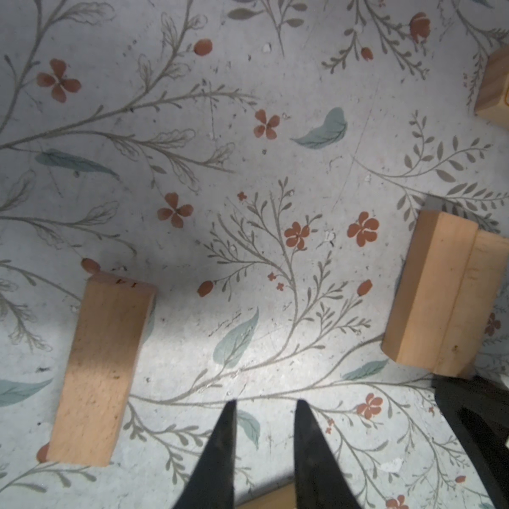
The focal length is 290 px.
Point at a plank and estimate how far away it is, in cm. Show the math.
Location: (116, 304)
Edge pixels: (68, 363), (131, 380)
Span in the image = √((131 − 68)² + (380 − 363)²) = 65 px
Real span ≈ 2.5 cm
Distance = focal length × real span ÷ span in the image = 290 × 2.5 ÷ 65 = 11.2 cm
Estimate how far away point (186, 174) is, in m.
0.13
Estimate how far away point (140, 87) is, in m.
0.12
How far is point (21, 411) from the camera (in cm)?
12.8
